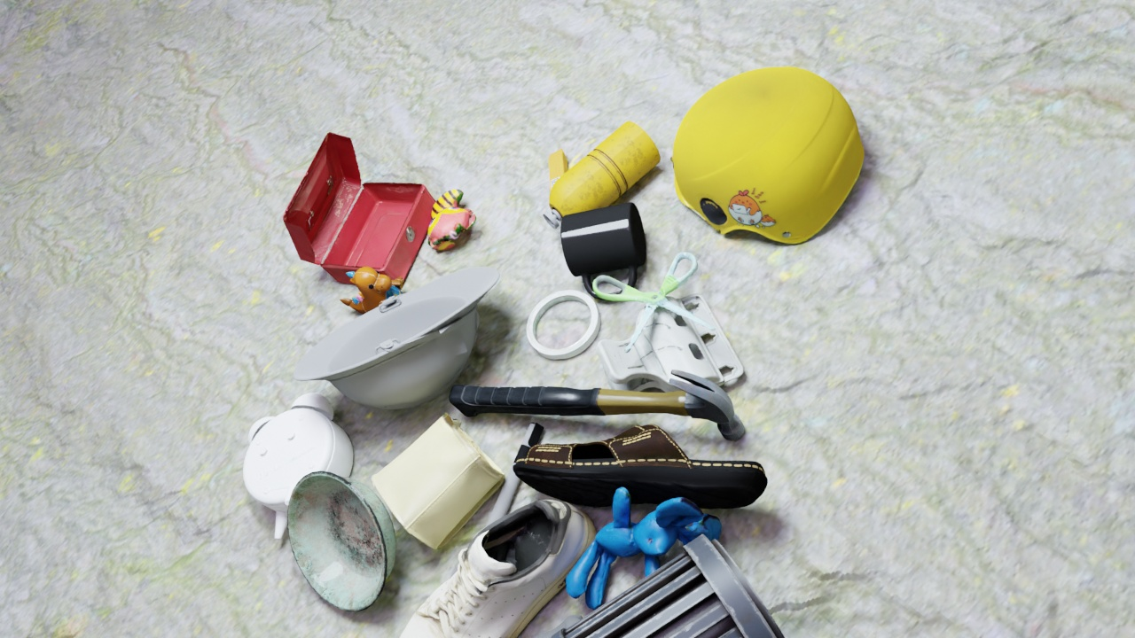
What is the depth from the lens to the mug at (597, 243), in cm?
99.7
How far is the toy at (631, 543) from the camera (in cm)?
78.5
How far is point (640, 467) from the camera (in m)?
0.781
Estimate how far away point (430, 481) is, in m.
0.871
